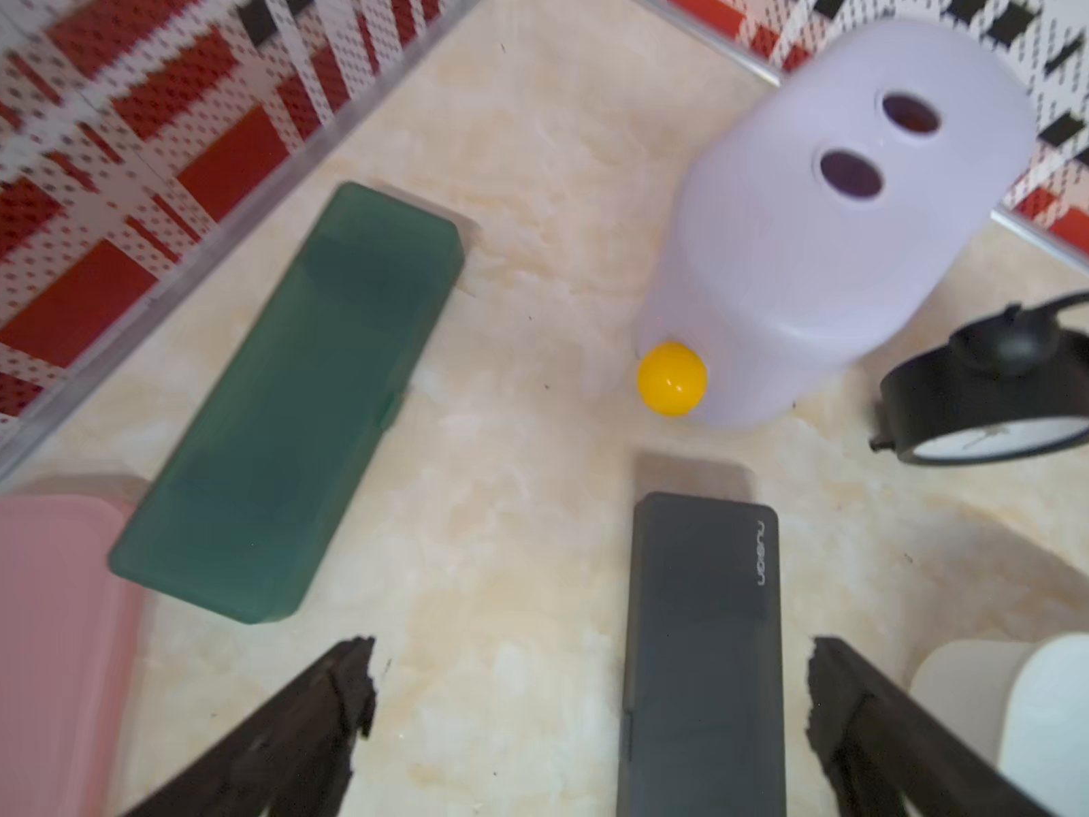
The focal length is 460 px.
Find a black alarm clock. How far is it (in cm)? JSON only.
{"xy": [1008, 395], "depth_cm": 20.2}
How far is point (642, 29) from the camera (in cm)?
34.1
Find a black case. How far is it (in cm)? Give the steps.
Location: (704, 645)
Opposite edges: (626, 654), (781, 654)
Size in pixels = 781 - 626 = 155 px
True size ≈ 7.1 cm
Depth = focal length · true size / size in pixels = 460 · 7.1 / 155 = 21.1 cm
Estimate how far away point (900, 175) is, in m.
0.18
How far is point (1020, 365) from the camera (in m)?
0.20
